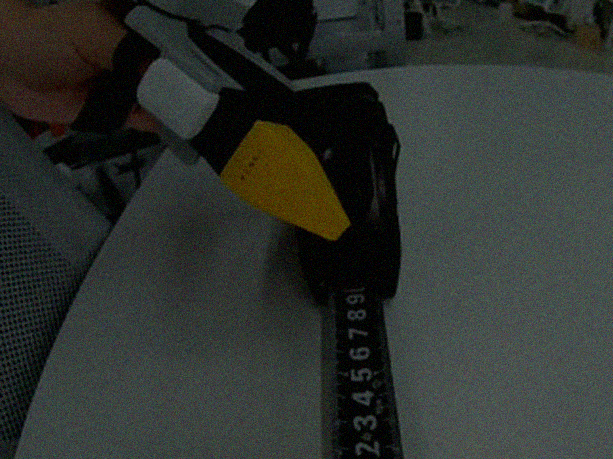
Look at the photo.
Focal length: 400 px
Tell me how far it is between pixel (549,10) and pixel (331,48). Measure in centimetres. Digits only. 410.6
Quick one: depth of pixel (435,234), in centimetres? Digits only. 21.8
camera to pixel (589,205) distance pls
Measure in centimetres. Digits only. 21.4
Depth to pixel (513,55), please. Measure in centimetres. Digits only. 272.6
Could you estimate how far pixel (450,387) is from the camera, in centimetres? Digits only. 14.5
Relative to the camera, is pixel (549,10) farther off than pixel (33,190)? Yes.
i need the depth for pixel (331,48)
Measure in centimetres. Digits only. 94.7
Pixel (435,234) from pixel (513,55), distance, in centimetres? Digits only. 327.9
